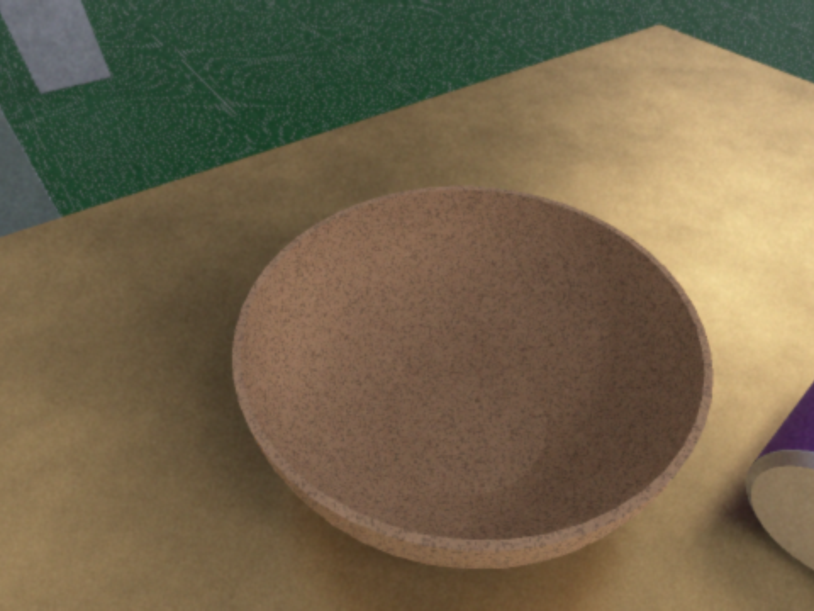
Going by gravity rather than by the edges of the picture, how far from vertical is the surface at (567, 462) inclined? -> about 54 deg
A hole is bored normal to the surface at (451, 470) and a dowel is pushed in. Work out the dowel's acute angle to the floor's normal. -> about 0 deg
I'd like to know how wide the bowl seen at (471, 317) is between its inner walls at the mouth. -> about 18.4 centimetres
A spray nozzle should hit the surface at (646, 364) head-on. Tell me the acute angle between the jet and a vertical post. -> about 59 deg
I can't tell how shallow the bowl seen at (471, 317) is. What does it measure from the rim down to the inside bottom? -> about 7.3 centimetres
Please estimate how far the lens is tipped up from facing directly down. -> about 45 deg
